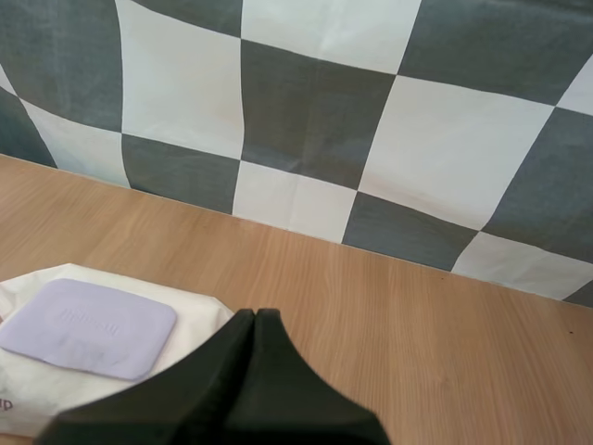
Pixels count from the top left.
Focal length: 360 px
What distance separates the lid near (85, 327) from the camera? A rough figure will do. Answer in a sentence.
The depth is 261mm.
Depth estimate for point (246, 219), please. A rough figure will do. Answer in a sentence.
I'd estimate 493mm.
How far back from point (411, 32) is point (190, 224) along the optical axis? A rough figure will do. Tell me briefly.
By about 151mm.
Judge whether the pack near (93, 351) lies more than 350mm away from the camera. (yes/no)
No.
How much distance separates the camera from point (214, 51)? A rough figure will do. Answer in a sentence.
I'd estimate 367mm.
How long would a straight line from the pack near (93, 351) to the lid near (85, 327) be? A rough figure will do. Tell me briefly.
About 21mm apart.
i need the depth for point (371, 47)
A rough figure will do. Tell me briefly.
Close to 330mm.
